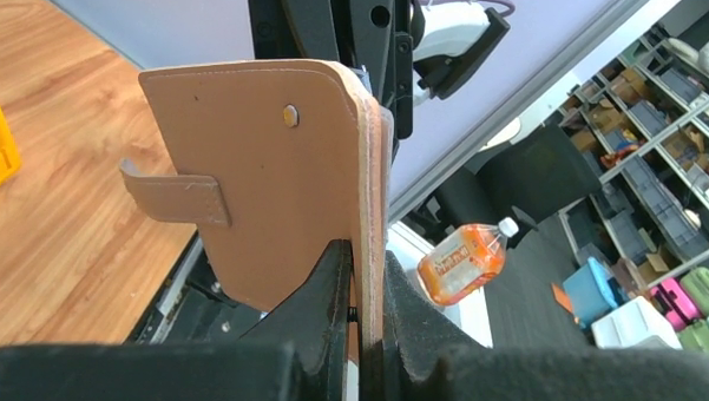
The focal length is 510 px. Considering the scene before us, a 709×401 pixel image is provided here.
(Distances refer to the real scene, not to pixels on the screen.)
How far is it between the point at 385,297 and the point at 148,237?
567 mm

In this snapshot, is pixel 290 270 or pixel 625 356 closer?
pixel 625 356

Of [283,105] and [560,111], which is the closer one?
[283,105]

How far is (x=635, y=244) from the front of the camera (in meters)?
4.382

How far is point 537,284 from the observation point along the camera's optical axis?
3.698 meters

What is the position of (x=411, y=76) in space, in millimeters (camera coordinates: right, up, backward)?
(26, 58, -235)

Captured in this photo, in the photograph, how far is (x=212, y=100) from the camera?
166 millimetres

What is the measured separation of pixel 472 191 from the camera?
2661 millimetres

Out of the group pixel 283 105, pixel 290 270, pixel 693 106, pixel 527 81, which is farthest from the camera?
pixel 693 106

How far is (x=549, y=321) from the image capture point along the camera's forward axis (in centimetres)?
341.9

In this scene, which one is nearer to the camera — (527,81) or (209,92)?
(209,92)

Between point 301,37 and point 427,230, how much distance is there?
258.2cm

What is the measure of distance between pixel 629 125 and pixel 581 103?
928 mm

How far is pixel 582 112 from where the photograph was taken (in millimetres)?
6004

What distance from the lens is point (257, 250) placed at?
194 mm

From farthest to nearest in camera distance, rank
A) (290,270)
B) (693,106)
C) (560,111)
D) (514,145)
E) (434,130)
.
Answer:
(560,111) → (693,106) → (514,145) → (434,130) → (290,270)

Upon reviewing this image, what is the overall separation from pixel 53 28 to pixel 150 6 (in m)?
0.160

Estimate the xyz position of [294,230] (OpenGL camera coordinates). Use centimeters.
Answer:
(-2.0, -1.0, -17.5)

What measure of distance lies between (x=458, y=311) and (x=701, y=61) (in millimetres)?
4957

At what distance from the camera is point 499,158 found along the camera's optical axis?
283.2 centimetres

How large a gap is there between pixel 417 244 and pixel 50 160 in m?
0.679

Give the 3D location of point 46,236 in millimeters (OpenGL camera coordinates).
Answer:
(-314, -36, -525)

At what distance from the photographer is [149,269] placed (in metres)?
0.582
